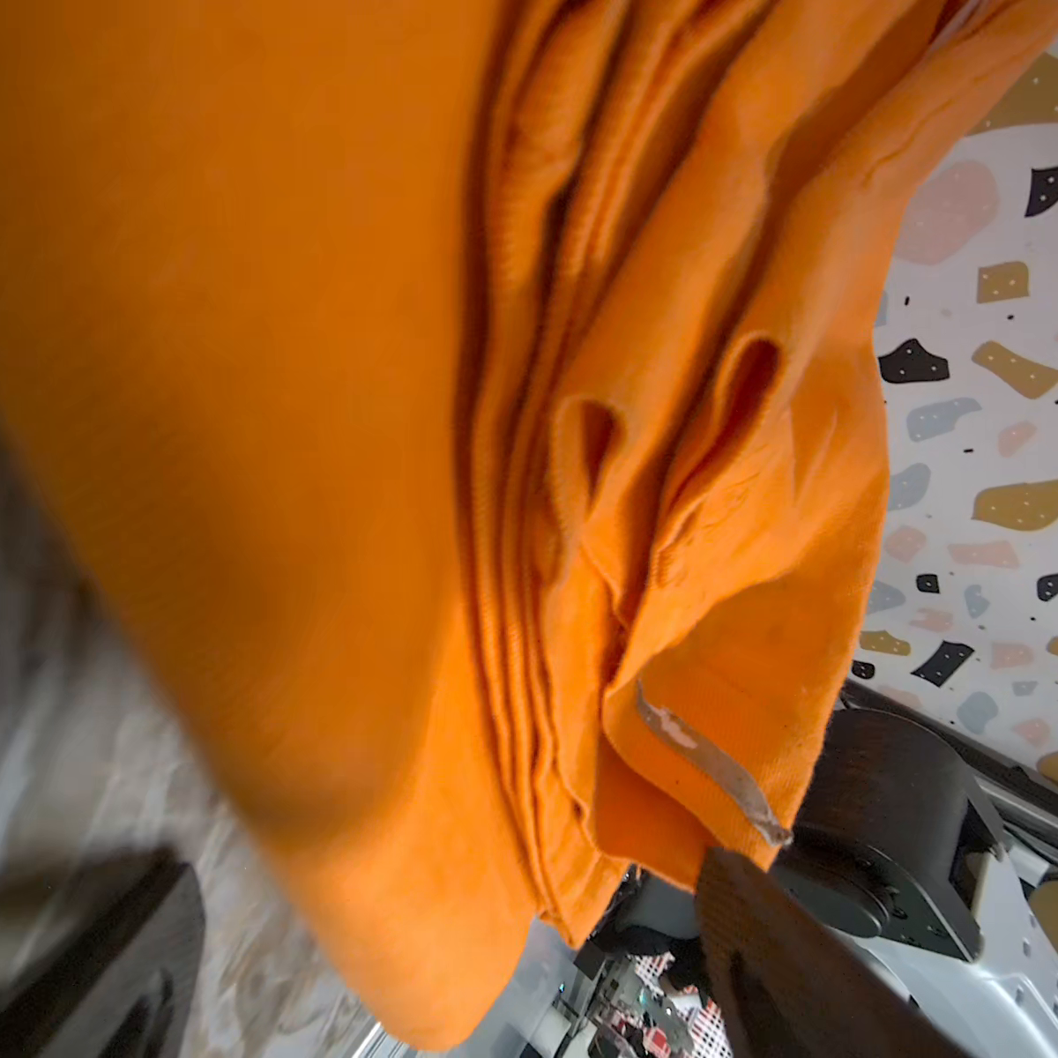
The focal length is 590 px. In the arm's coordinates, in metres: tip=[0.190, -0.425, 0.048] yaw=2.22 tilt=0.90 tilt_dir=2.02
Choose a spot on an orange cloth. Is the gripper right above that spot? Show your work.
Orange cloth: pixel (403, 295)
Spot straight below the gripper: (326, 763)
Gap right in the picture ≈ 0.018 m
Gap up in the picture ≈ 0.077 m
Picture right, in the arm's axes = (cos(yaw), sin(yaw)) = (cos(2.22), sin(2.22)) = (-0.605, 0.797)
Picture up, in the arm's axes = (-sin(yaw), cos(yaw)) = (-0.797, -0.605)
Move = gap right × picture right + gap up × picture up = 0.018 × (-0.605, 0.797) + 0.077 × (-0.797, -0.605) = (-0.072, -0.032) m
Goal = tip + move = (0.190, -0.425) + (-0.072, -0.032) = (0.118, -0.457) m
Length of the move = √((-0.072)² + (-0.032)²) = 0.079 m
Lined up (within 0.02 m)? 0.079 ≥ 0.02, so no
